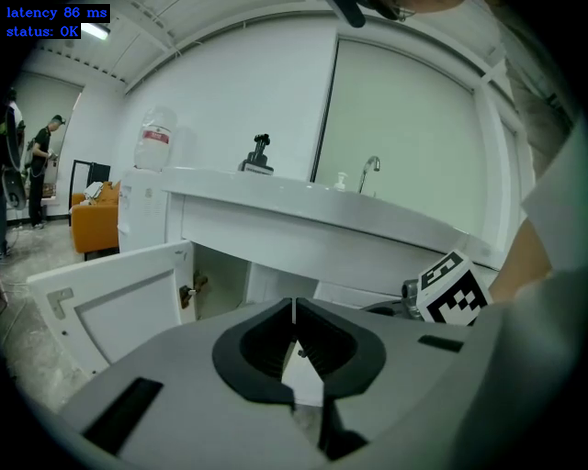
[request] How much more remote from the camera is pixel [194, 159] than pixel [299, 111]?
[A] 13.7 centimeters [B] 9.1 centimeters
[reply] A
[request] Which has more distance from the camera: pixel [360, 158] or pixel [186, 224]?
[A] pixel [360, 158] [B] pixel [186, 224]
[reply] A
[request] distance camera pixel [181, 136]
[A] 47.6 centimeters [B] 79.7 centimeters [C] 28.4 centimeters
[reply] B
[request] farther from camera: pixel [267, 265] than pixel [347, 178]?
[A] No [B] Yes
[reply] A
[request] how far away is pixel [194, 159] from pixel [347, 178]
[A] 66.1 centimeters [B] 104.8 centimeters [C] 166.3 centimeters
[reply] B
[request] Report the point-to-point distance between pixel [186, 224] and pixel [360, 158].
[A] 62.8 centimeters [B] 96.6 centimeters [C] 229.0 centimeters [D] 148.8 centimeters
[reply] B
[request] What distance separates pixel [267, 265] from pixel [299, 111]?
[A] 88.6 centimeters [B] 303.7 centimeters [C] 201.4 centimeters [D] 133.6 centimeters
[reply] A
